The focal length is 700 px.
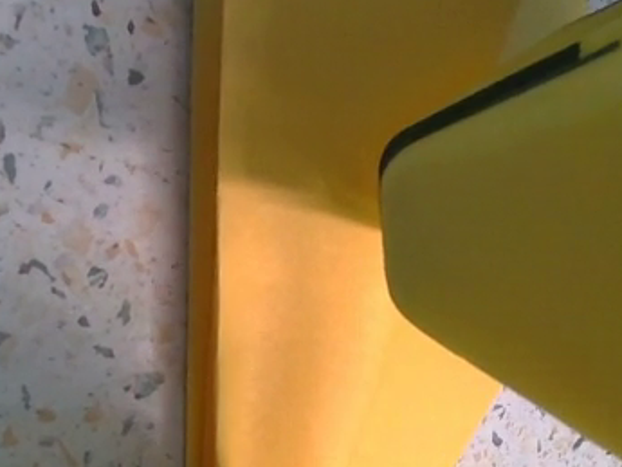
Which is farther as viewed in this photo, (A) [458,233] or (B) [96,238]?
(B) [96,238]

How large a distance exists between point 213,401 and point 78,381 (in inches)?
0.73

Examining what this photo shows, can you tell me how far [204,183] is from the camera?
3.52 inches

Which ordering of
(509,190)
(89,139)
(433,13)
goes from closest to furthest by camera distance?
1. (509,190)
2. (89,139)
3. (433,13)

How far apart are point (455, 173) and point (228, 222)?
3.9 cm

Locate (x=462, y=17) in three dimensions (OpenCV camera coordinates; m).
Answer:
(0.024, -0.034, 0.119)

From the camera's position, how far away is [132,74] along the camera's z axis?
0.083 meters

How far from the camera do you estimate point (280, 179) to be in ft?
0.311

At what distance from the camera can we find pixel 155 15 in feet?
0.279

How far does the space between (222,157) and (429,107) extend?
0.039 meters

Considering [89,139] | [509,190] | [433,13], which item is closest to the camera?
[509,190]

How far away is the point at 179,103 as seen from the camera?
8.8 cm

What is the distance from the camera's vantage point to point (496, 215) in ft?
0.185

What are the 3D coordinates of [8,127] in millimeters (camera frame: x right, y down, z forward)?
(-33, -12, 73)

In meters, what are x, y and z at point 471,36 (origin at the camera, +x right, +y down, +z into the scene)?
(0.026, -0.032, 0.121)

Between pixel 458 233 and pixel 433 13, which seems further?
pixel 433 13

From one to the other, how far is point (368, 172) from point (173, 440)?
47 mm

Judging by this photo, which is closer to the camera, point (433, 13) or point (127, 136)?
point (127, 136)

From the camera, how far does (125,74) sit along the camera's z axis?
83 mm

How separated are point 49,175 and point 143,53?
0.019 m

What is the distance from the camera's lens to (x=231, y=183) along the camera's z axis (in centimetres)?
9.0

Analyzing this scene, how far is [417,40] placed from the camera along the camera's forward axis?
111 millimetres

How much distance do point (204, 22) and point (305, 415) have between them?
55 mm
